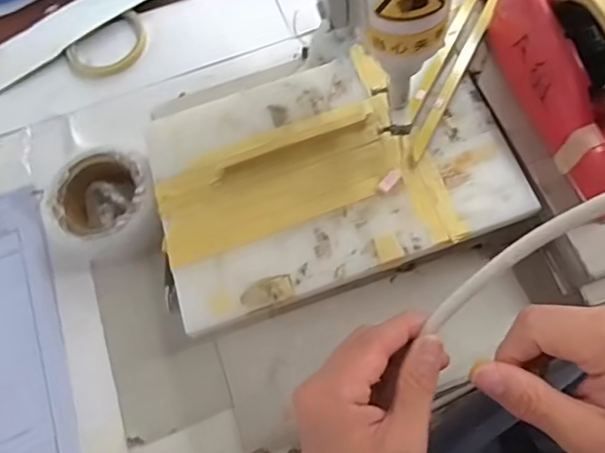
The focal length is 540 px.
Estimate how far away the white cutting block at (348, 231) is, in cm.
46.7
